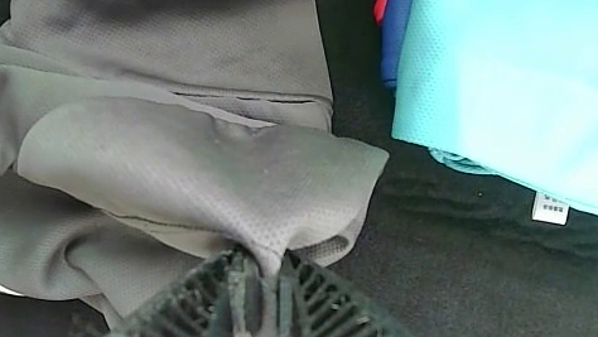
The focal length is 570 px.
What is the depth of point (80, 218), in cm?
19.9
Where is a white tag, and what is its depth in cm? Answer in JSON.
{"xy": [549, 210], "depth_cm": 22.8}
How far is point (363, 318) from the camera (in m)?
0.103
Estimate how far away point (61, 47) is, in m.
0.223
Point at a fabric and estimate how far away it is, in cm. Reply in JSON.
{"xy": [5, 147], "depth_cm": 19.3}
